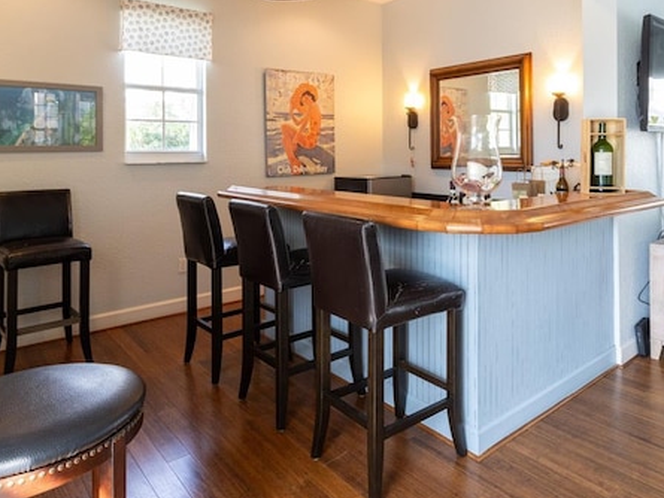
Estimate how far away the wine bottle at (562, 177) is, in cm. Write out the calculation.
Opposite edges: (562, 159), (562, 192)
Physical size ≈ 20.2 cm
Size in pixels = 192 - 159 = 33 px
Focal length ≈ 550 px
Distance from the camera = focal length * physical size / size in pixels = 550 * 20.2 / 33 = 336.7 cm
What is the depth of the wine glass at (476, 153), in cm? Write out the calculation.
Opposite edges: (477, 114), (476, 203)
Physical size ≈ 35.5 cm
Size in pixels = sqrt((477 - 476)^2 + (203 - 114)^2) = 89 px
Distance from the camera = focal length * physical size / size in pixels = 550 * 35.5 / 89 = 219.4 cm
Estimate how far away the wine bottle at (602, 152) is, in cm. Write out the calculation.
Opposite edges: (602, 122), (602, 192)
Physical size ≈ 37.6 cm
Size in pixels = 192 - 122 = 70 px
Distance from the camera = focal length * physical size / size in pixels = 550 * 37.6 / 70 = 295.4 cm
